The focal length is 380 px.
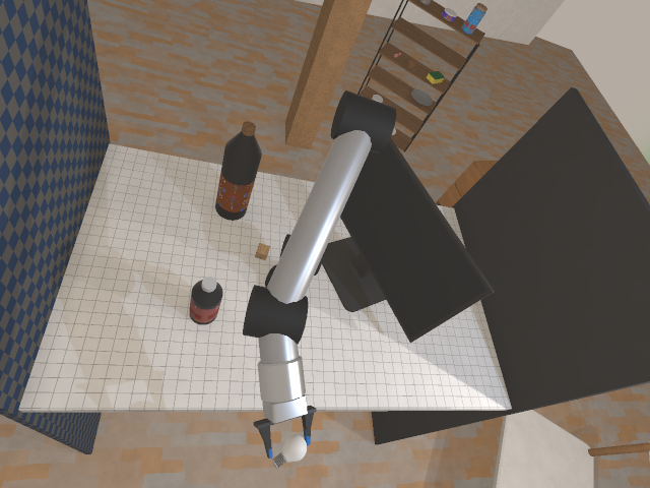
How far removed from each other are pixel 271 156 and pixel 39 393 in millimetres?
1979

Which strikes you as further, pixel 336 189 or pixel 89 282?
pixel 89 282

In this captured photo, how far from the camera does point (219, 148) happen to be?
2.394 meters

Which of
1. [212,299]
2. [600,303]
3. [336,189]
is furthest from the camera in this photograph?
[600,303]

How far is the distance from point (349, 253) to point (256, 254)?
0.284 metres

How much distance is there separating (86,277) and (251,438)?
107.7 centimetres

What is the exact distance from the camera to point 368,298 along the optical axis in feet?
3.577

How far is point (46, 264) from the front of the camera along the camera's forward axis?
0.755 metres

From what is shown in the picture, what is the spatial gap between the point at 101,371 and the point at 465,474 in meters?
1.761

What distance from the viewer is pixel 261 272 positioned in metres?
1.032

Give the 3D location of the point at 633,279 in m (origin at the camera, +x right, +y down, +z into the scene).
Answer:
(0.656, 0.075, 0.816)

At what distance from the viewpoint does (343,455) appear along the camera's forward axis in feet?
5.591

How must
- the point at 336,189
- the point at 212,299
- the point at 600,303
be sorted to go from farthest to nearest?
1. the point at 600,303
2. the point at 212,299
3. the point at 336,189

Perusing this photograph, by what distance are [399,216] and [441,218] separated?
0.411ft

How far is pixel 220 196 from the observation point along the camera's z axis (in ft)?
3.353

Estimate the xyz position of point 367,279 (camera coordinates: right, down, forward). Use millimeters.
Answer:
(124, 103, 1124)

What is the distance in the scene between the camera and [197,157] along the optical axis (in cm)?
230.2

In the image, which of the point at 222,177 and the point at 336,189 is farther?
the point at 222,177

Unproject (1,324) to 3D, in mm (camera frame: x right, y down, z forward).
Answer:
(-513, 128, 609)

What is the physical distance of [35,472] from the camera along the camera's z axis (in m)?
1.344

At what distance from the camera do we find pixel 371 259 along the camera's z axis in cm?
103.7

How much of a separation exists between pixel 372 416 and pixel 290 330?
4.753 ft

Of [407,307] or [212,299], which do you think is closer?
[212,299]
